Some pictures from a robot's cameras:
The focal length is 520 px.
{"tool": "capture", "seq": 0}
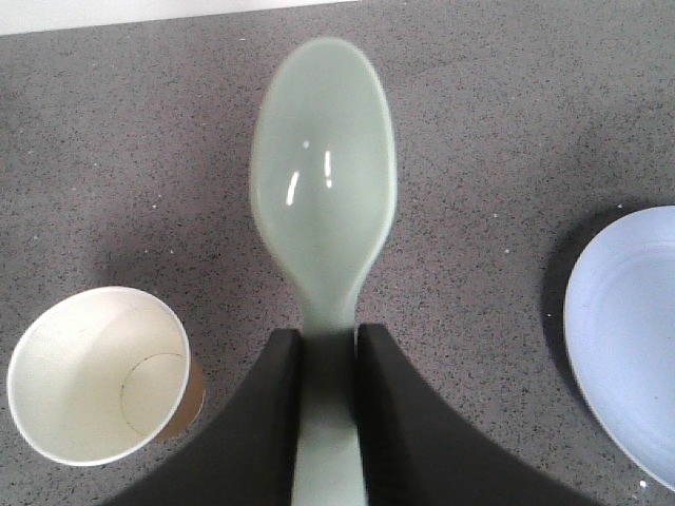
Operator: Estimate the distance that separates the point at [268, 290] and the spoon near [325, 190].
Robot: ~302 millimeters
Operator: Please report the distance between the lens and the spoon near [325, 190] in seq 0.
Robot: ~125 millimeters
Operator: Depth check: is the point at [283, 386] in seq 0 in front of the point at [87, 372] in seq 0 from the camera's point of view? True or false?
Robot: true
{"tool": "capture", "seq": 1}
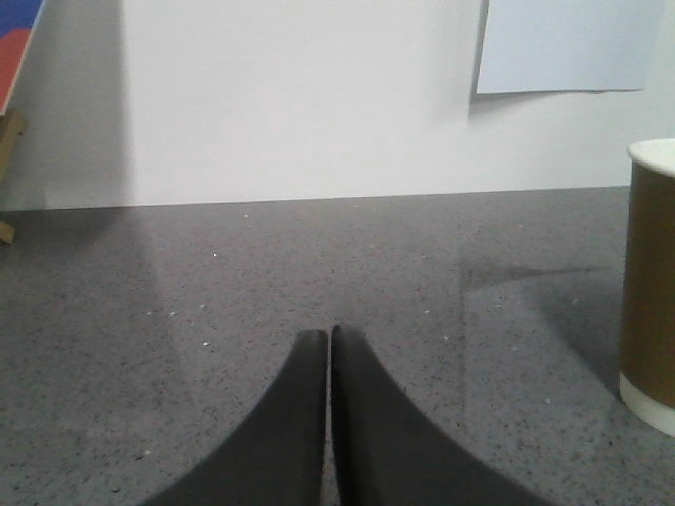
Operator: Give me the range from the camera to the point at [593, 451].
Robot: ~248 millimeters
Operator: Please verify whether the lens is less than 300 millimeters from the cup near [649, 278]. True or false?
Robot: true
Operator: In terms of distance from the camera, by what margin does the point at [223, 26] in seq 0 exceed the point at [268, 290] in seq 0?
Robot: ~110 millimeters
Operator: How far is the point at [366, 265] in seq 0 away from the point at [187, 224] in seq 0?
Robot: ~341 millimeters
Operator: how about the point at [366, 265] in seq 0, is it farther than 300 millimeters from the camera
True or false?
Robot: false
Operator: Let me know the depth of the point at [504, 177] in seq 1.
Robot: ~625 millimeters
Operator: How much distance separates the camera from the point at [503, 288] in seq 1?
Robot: ~404 millimeters
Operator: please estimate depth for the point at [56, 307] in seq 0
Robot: ~278 millimeters
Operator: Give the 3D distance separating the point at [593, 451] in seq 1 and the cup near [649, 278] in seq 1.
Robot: ~86 millimeters
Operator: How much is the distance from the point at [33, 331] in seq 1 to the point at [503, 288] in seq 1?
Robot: ~344 millimeters
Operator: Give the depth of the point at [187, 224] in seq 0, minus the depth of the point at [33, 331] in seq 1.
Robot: 71 millimeters
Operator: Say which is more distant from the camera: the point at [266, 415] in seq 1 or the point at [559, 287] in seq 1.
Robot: the point at [559, 287] in seq 1
